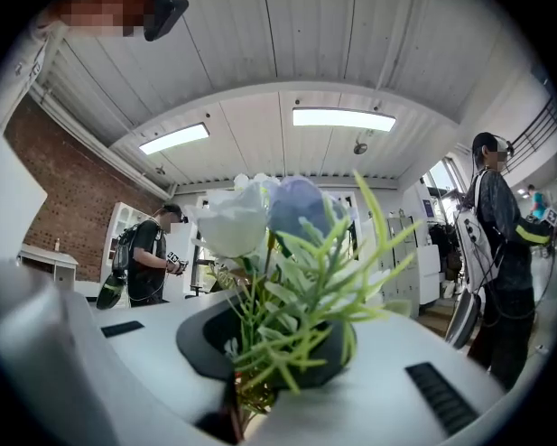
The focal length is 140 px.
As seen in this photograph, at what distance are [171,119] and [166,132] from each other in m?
0.29

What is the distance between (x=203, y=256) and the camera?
292.3 cm

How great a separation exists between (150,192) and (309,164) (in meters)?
3.77

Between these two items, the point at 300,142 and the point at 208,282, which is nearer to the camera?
the point at 300,142

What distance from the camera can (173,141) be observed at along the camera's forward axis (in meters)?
1.35

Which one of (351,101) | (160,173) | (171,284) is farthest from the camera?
(171,284)

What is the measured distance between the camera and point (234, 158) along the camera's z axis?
2.26 metres

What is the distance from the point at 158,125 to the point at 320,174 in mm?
3063

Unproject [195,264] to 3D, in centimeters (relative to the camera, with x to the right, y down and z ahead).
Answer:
(-193.9, 100.1, 283.0)

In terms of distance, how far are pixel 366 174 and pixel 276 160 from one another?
6.422ft

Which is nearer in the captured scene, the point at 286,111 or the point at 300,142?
the point at 286,111

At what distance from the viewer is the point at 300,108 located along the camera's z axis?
1109 mm

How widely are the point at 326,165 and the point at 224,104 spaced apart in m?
1.99

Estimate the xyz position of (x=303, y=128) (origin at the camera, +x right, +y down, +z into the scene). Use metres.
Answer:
(0.369, -1.329, 1.686)

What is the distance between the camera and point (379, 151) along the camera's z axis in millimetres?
1923

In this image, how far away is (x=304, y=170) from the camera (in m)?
2.61

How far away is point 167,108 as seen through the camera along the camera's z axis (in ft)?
3.51

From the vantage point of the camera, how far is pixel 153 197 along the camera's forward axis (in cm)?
266.9

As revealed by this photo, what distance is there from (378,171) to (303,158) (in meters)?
1.71

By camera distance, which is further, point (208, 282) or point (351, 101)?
point (208, 282)

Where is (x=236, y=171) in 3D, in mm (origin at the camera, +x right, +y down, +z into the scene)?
(-876, -1059, 2649)

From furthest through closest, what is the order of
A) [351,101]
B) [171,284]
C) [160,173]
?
[171,284] > [160,173] > [351,101]

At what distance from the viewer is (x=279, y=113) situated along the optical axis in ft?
4.80
